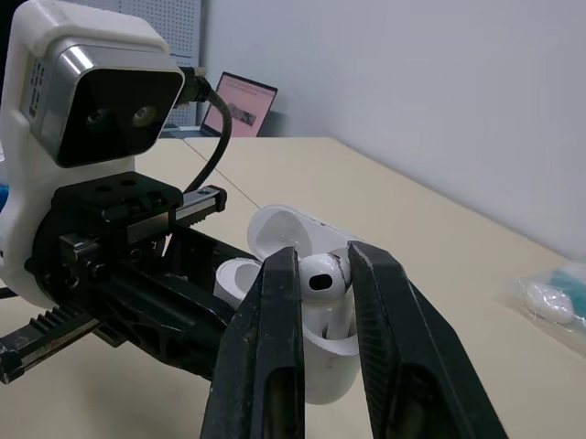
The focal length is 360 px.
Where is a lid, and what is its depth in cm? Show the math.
Location: (277, 226)
Edge pixels: (247, 233), (338, 229)
Apparent size = √((338 − 247)² + (233 − 229)²) = 91 px
Actual size ≈ 3.1 cm
Depth = focal length × actual size / apparent size = 360 × 3.1 / 91 = 12.3 cm
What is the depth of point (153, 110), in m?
0.13
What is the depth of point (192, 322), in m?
0.10
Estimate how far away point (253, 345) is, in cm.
6.2
